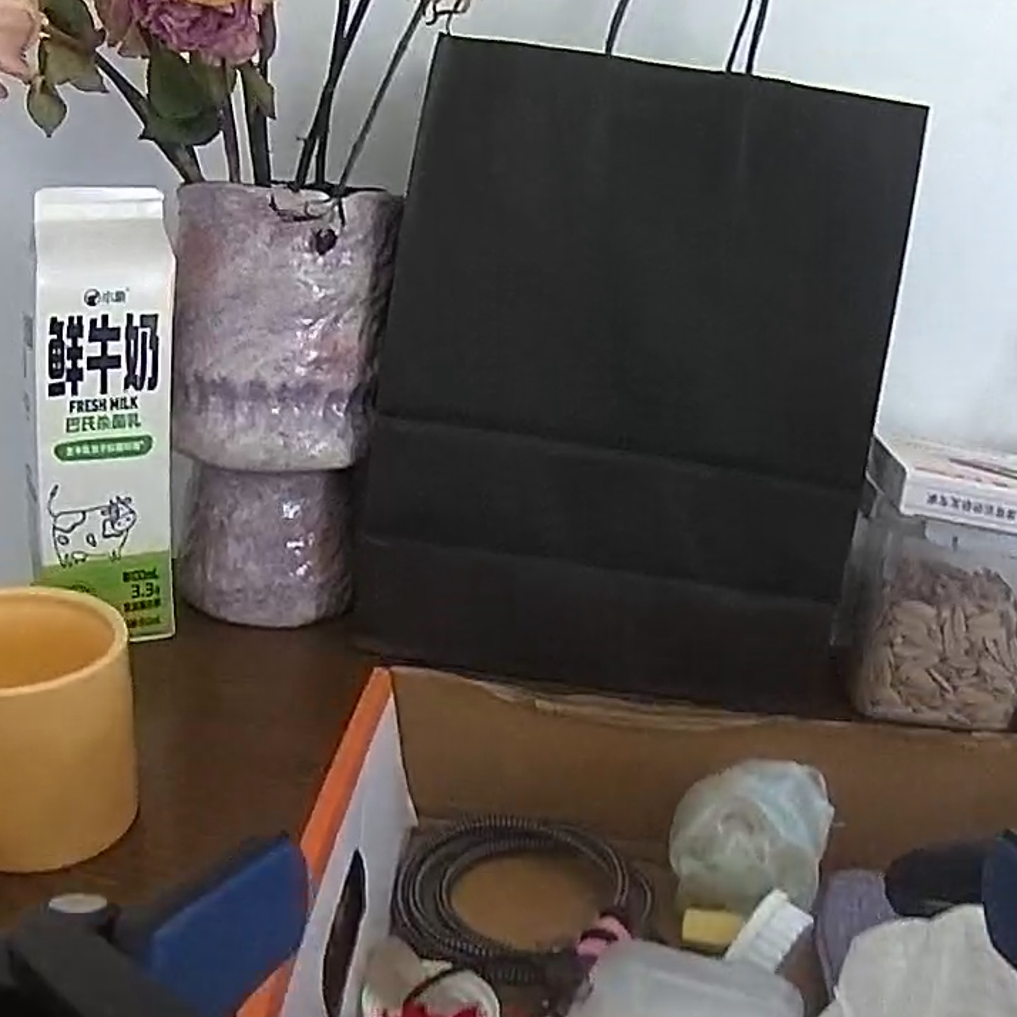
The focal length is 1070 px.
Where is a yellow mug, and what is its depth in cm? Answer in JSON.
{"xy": [14, 731], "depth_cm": 30.7}
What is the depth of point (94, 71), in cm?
42.7
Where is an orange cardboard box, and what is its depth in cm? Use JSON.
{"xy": [769, 731], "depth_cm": 39.4}
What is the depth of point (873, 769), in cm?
40.3
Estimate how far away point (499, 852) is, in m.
0.40
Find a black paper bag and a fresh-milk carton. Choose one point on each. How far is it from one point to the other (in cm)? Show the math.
Black paper bag: pixel (641, 368), depth ≈ 52.0 cm
Fresh-milk carton: pixel (103, 410), depth ≈ 46.4 cm
Offset in the image plane ≈ 26.2 cm
Depth offset = 52.0 - 46.4 = 5.6 cm
Distance = √(offset in the image plane² + depth offset²) = √(26.2² + 5.6²) = 26.8 cm
